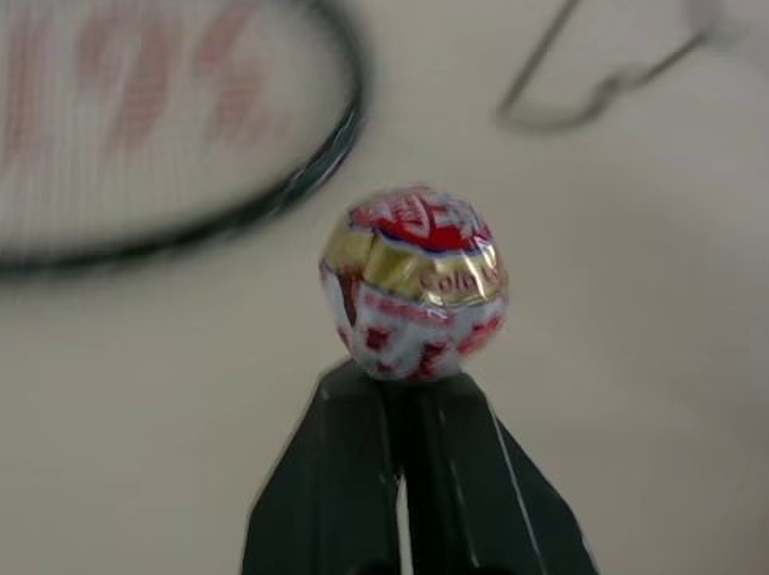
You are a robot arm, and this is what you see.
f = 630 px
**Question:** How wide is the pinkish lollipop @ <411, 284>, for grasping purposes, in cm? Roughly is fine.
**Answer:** Around 2 cm, I'd say.

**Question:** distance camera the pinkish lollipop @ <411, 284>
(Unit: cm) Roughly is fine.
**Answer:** Around 8 cm.

